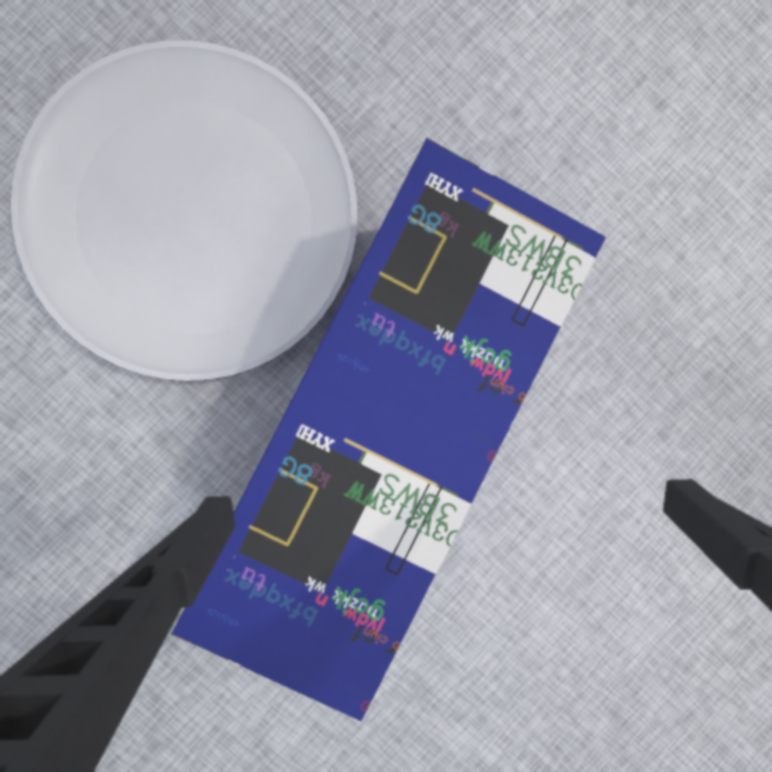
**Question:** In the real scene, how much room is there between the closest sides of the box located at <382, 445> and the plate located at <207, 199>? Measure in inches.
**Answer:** 0.5

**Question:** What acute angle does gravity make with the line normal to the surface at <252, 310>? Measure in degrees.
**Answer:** 1

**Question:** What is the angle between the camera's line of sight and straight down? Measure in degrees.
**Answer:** 4

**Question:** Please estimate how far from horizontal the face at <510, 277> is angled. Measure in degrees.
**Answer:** 0

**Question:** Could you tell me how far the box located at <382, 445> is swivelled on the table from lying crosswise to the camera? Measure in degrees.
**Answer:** 63

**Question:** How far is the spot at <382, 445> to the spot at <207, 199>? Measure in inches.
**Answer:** 7.7

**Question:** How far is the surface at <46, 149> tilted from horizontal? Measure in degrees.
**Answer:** 31

